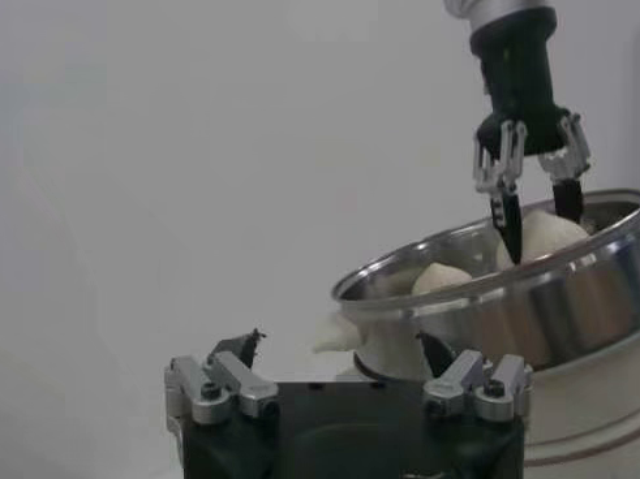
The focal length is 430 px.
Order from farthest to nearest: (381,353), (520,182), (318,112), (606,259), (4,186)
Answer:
(520,182), (318,112), (4,186), (381,353), (606,259)

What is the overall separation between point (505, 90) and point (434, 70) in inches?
18.29

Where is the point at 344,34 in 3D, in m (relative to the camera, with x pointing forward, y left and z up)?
(0.741, -0.042, 0.351)

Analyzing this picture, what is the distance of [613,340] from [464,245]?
0.239 meters

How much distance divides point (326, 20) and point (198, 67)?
0.233 m

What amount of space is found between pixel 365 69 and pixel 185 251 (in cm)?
43.5

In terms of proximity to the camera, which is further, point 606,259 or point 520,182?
point 520,182

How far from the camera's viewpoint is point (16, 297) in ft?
1.977

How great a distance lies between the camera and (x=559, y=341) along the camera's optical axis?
0.281 m

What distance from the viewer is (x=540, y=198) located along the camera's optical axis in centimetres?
84.7

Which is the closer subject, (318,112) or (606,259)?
(606,259)

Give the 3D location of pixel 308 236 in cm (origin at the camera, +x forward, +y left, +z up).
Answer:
(72.3, 2.0, 0.5)

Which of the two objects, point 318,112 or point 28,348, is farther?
point 318,112

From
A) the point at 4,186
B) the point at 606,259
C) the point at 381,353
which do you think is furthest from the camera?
the point at 4,186

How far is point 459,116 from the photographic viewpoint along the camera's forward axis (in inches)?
31.62

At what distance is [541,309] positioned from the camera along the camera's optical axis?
0.282 metres

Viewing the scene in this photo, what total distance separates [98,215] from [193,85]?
0.246 metres

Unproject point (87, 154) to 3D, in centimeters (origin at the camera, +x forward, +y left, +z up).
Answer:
(62.7, 34.1, 12.5)

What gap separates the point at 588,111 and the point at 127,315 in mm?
952

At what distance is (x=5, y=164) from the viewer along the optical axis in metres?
0.598

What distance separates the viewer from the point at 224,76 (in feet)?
2.247

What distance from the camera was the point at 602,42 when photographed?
89.6cm

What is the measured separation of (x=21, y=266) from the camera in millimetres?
604
